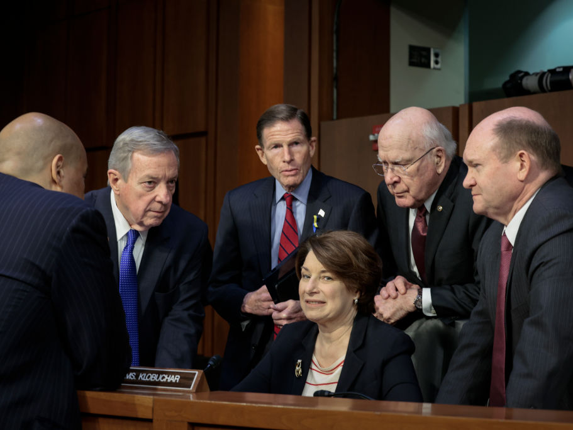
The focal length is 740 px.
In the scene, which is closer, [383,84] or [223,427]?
[223,427]

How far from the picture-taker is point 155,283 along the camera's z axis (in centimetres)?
280

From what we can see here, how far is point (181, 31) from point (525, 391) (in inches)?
178

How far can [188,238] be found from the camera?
294 centimetres

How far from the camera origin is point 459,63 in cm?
527

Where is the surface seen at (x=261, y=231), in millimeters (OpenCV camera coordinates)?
(-103, 68, 3118)

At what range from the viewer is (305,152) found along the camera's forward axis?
3.19 meters

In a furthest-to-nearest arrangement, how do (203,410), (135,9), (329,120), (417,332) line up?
(135,9)
(329,120)
(417,332)
(203,410)

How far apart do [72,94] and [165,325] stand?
4297 millimetres

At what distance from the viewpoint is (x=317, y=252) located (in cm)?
250

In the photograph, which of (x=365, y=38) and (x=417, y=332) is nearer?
(x=417, y=332)

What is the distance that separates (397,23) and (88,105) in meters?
2.79

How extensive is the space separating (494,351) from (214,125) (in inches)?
145

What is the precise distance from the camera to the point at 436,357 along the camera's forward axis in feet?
8.60

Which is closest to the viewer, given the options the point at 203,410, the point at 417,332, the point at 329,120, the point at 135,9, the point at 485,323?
the point at 203,410

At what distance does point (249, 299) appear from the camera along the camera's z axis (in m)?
2.95

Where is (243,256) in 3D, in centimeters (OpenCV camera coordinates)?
(-18, 18, 315)

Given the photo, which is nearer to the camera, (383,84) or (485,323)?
(485,323)

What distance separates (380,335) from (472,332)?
293 mm

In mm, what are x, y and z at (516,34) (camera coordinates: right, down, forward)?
(1545, -1212, 5021)

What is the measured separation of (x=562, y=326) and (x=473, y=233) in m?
0.88

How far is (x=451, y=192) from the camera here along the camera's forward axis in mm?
2840

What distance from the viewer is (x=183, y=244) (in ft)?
9.52
